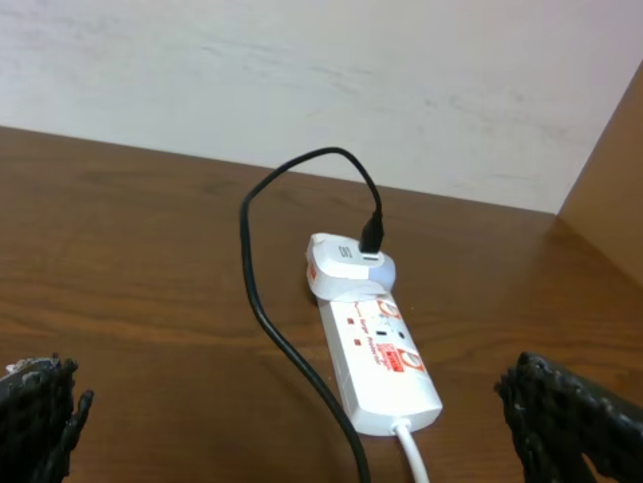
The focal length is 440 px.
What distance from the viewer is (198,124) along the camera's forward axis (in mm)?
563

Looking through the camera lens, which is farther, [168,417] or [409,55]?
[409,55]

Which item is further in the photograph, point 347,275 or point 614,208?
point 614,208

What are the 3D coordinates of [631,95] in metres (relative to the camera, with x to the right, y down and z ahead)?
(0.418, -0.197, 0.625)

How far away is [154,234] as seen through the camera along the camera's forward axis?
410 mm

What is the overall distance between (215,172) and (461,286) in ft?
1.07

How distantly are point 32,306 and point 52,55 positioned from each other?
0.35 meters

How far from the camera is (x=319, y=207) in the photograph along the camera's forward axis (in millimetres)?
543

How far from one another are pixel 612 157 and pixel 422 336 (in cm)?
45.9

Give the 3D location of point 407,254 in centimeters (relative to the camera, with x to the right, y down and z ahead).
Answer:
(9.5, 1.4, 49.5)

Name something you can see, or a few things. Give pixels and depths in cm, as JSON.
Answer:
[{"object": "white lead", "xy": [413, 455], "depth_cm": 25.1}, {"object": "white adapter", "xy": [340, 262], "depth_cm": 35.4}]

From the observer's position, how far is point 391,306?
35.6cm

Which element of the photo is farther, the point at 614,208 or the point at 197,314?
the point at 614,208

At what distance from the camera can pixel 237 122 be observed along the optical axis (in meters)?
0.57

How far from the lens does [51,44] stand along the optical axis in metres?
0.48

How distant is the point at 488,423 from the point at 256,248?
0.25 meters

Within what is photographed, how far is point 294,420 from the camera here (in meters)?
0.27

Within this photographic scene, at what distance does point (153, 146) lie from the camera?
22.44 inches
